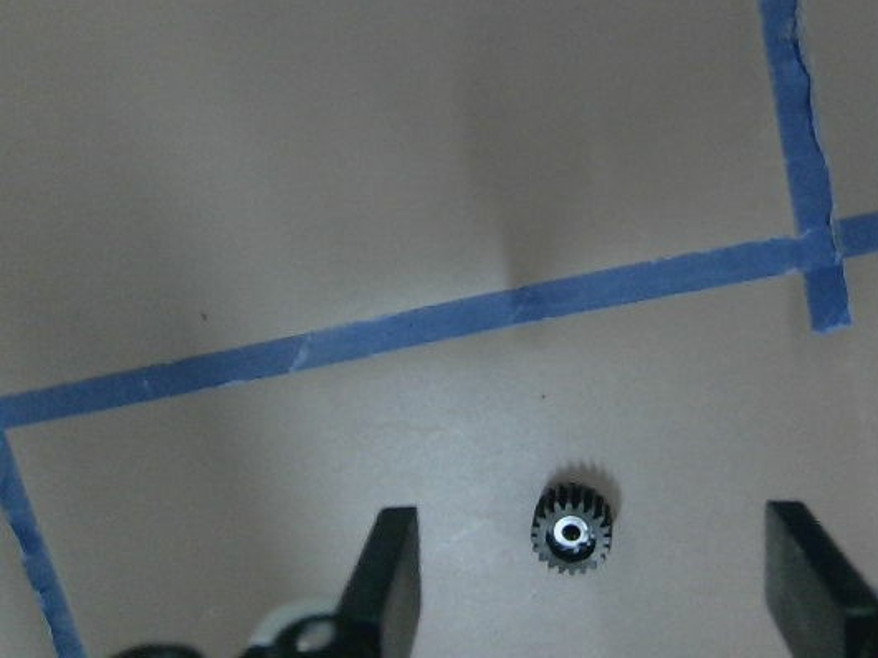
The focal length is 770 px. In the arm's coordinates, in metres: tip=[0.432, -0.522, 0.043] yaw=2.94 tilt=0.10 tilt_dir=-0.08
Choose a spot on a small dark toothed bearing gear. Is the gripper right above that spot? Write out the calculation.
Small dark toothed bearing gear: pixel (571, 518)
Where the gripper would land: (595, 449)
Gap right in the picture ≈ -0.006 m
Gap up in the picture ≈ -0.019 m
Picture right, in the arm's axes = (cos(yaw), sin(yaw)) = (cos(2.94), sin(2.94)) = (-0.980, 0.200)
Picture up, in the arm's axes = (-sin(yaw), cos(yaw)) = (-0.200, -0.980)
Move = gap right * picture right + gap up * picture up = -0.006 * (-0.980, 0.200) + (-0.019) * (-0.200, -0.980) = (0.010, 0.017) m
New position = tip + move = (0.432, -0.522) + (0.010, 0.017) = (0.442, -0.505) m
Distance to move = sqrt(0.010^2 + 0.017^2) = 0.01972 m
Lined up (within 0.02 m)? 0.01972 < 0.02, so yes
